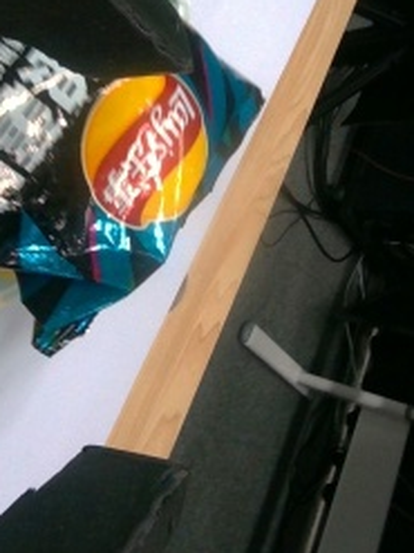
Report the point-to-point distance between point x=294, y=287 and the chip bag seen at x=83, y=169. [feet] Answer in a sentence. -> The real-world distance between point x=294, y=287 and the chip bag seen at x=83, y=169 is approximately 5.0ft.
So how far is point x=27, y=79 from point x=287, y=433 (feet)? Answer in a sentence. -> distance from point x=27, y=79 to point x=287, y=433 is roughly 5.7ft
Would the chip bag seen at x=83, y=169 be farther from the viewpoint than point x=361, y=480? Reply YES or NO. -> NO.
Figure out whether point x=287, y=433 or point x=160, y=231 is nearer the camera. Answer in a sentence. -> Point x=160, y=231 and point x=287, y=433 differ in depth, and the closer of them is point x=160, y=231.
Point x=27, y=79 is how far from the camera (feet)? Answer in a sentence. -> Point x=27, y=79 is at a depth of 0.5ft.
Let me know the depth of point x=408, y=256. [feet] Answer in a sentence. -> The distance from the camera to point x=408, y=256 is 5.9ft.
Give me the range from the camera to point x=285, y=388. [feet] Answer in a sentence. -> Point x=285, y=388 lies at roughly 5.6ft from the camera.
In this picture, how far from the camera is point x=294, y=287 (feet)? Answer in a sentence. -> The camera is separated from point x=294, y=287 by 5.4ft.
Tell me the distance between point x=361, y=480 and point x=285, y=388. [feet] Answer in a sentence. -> Measured in 3D, the distance from point x=361, y=480 to point x=285, y=388 is 1.1ft.
